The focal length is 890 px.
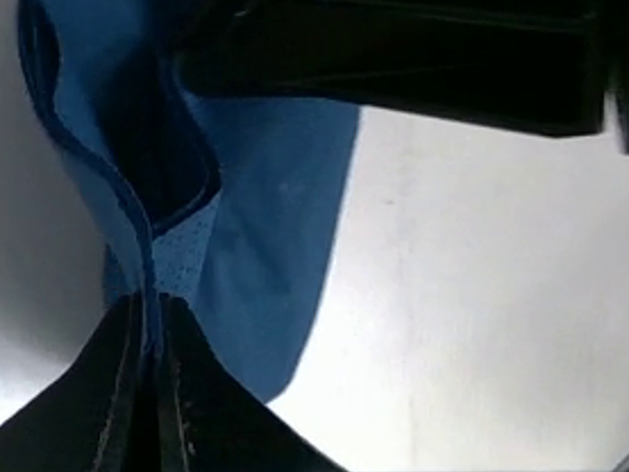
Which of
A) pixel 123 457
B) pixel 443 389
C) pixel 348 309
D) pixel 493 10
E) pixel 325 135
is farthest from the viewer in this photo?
pixel 443 389

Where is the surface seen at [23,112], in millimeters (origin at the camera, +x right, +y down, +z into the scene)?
(-56, -24, 166)

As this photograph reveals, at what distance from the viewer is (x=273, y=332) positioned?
0.766ft

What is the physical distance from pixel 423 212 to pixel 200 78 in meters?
0.118

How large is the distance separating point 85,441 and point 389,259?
195 mm

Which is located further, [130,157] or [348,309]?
[348,309]

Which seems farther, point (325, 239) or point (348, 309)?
point (348, 309)

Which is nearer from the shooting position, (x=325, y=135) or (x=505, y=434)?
(x=325, y=135)

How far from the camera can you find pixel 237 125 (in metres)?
0.204

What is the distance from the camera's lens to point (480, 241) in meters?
0.310

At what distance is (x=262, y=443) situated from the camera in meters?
0.086

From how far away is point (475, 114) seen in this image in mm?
165

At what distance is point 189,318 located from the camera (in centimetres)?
13.1

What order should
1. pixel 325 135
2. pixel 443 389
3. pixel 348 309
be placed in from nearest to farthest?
pixel 325 135 < pixel 348 309 < pixel 443 389

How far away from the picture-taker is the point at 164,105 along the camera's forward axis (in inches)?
7.28

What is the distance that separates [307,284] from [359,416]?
69mm

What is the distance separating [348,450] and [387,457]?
0.080 ft

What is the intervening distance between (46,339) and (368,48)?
0.090 metres

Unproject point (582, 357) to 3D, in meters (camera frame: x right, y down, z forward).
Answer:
(0.112, 0.051, 0.403)

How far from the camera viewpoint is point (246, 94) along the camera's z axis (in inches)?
7.02

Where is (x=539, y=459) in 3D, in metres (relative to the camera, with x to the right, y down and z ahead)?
(0.094, 0.095, 0.404)

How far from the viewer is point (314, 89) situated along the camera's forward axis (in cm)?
17.3

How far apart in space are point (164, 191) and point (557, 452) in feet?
0.942
